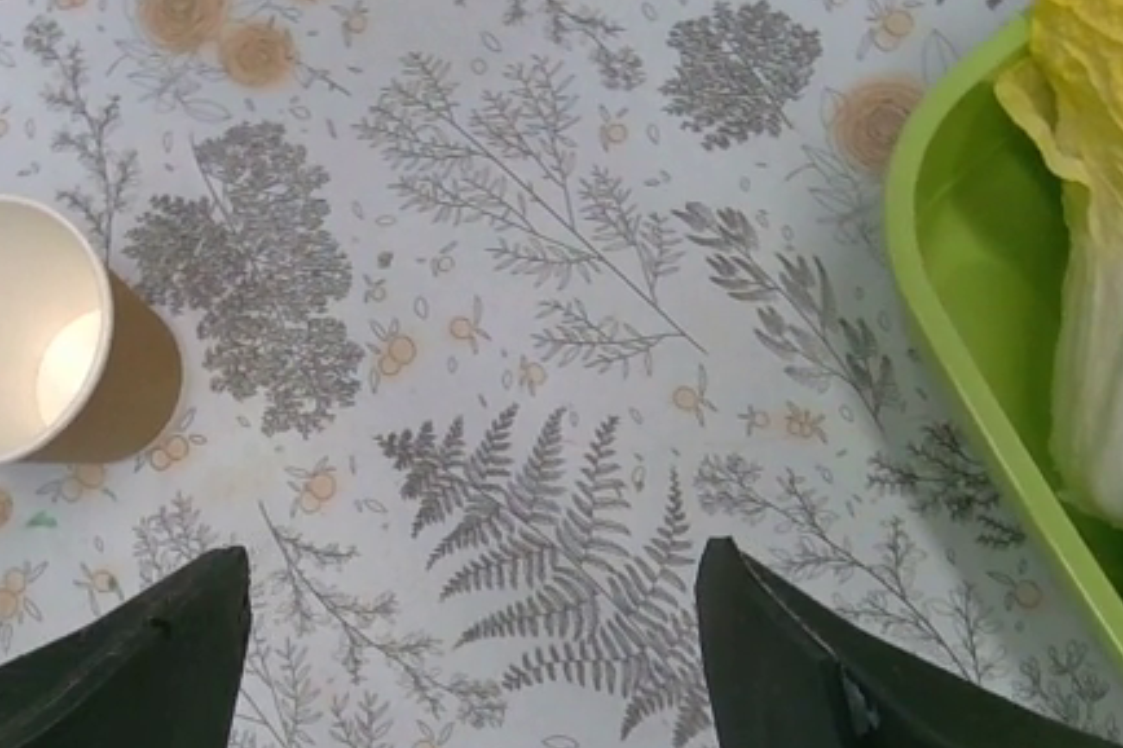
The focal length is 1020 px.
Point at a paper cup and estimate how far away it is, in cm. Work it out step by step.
Position in the image: (1, 350)
Edge pixels: (14, 198), (14, 459)
Size in pixels = 459 - 198 = 261 px
Real size ≈ 9.1 cm
Distance = focal length · real size / size in pixels = 1020 · 9.1 / 261 = 35.6 cm
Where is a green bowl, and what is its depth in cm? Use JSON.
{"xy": [974, 198], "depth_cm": 36.4}
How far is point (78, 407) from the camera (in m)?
0.31
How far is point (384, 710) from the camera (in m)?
0.37
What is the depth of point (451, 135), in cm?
40.1
